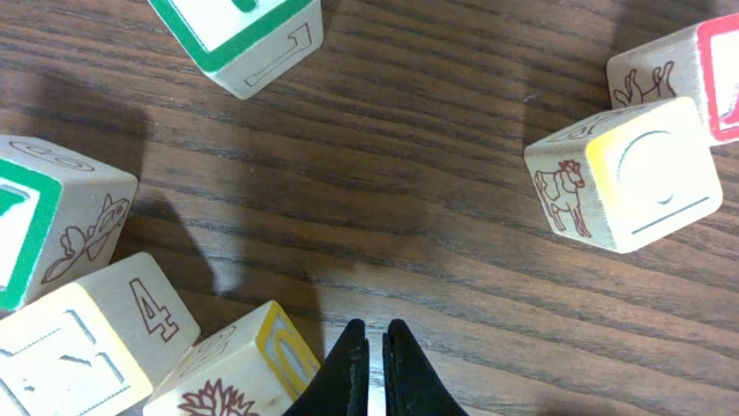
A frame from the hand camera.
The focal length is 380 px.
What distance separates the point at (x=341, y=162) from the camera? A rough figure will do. Roughly 112 millimeters.
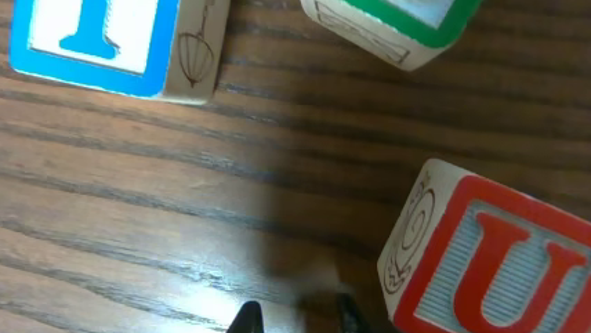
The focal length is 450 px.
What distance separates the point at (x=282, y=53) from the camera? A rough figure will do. Roughly 105 millimeters.
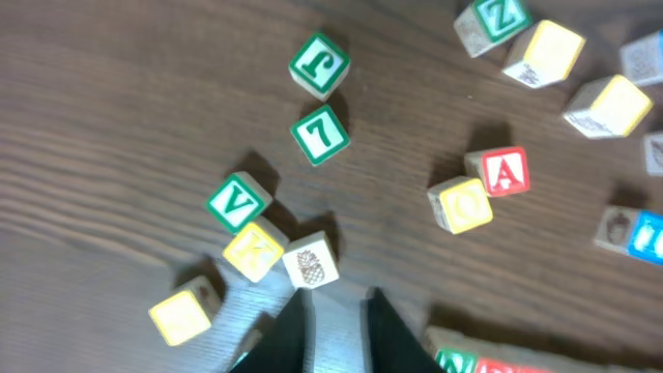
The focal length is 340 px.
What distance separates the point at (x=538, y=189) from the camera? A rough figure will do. Roughly 255 millimeters.
